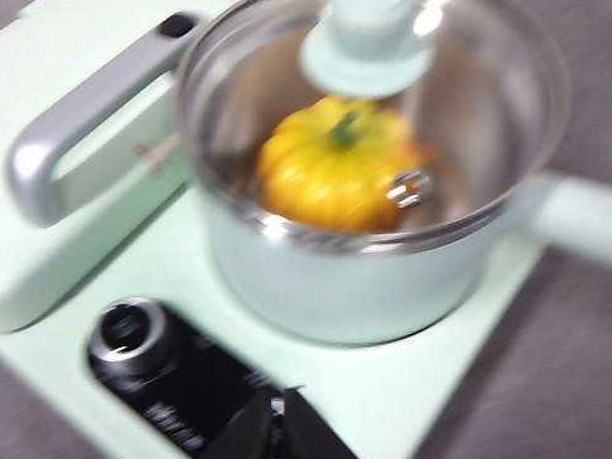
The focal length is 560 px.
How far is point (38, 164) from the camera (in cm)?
25.9
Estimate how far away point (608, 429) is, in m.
0.302
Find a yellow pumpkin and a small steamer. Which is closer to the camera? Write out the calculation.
Yellow pumpkin: at (334, 166), depth: about 26.0 cm
Small steamer: at (365, 264), depth: about 21.2 cm
Depths: 21.2 < 26.0
Closer to the camera: small steamer
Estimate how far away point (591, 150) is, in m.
0.404
